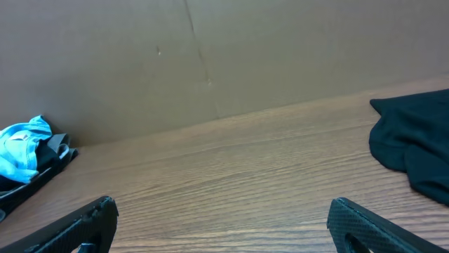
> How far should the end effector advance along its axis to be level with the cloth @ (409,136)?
~240 mm.
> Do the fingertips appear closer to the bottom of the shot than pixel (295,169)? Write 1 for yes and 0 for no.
1.
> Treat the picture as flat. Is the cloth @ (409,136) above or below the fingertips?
Above.
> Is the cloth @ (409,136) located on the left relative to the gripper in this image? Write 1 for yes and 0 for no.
0
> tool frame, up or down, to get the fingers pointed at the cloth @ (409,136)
Down.
